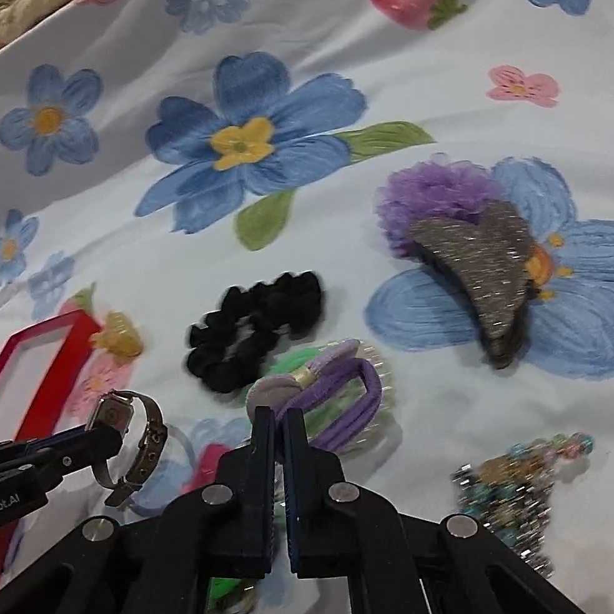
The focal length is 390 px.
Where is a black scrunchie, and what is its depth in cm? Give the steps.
Location: (290, 302)
Endpoints: (196, 376), (311, 271)
Apparent span = √((311 - 196)² + (376 - 271)²) = 156 px
Physical span ≈ 8.9 cm
Distance = focal length × physical span / apparent span = 390 × 8.9 / 156 = 22.2 cm
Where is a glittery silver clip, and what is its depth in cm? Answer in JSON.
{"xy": [485, 257], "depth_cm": 15.6}
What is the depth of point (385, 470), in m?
0.15
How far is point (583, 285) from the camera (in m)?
0.15
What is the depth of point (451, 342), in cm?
16.9
